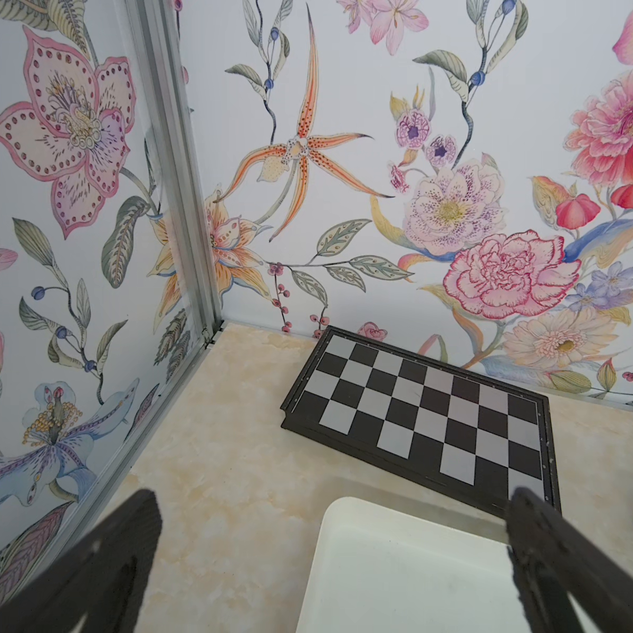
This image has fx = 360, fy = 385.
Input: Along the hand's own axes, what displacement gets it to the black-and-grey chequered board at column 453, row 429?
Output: 14.2 cm right; 22.3 cm down; 25.5 cm forward.
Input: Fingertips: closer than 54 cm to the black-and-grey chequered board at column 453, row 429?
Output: Yes.
